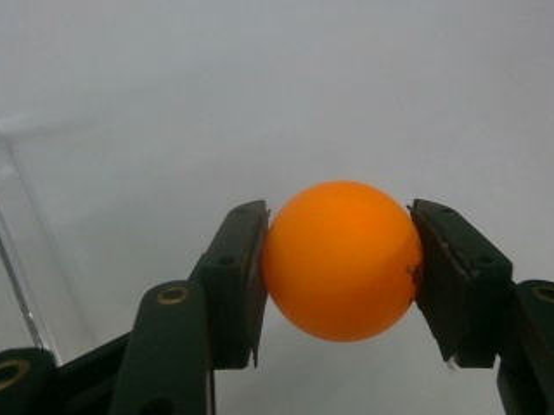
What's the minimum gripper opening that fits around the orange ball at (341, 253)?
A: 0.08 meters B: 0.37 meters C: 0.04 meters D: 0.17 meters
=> C
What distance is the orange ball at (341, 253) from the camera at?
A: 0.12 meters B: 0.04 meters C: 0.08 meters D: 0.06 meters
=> C
